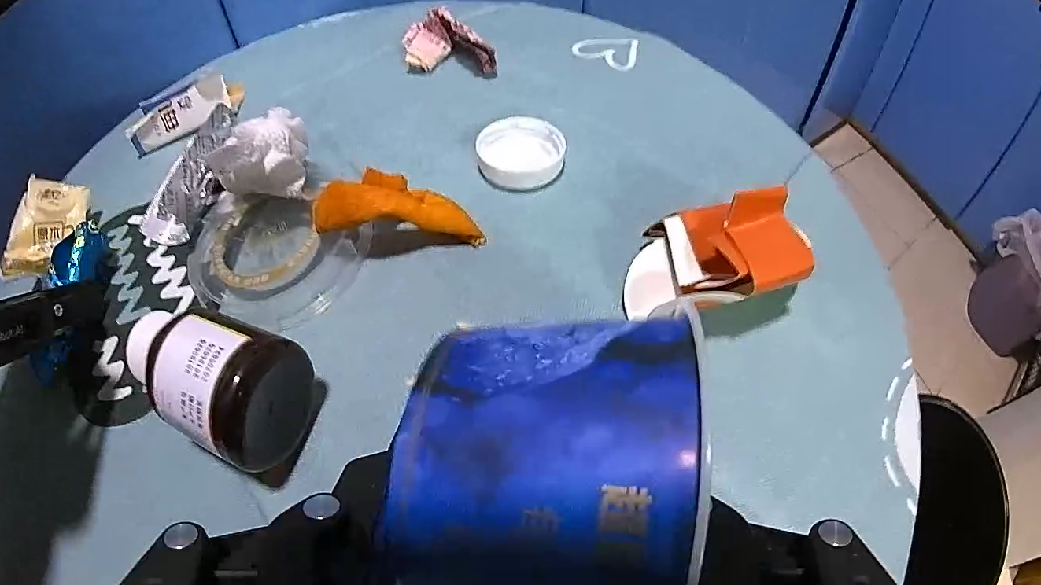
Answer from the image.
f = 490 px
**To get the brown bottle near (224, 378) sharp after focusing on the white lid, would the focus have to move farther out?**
no

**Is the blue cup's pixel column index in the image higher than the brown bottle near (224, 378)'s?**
yes

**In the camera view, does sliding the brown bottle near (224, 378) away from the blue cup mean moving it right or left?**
left

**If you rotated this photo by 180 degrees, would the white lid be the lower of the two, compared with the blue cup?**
yes

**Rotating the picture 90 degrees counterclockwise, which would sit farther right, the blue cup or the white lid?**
the blue cup

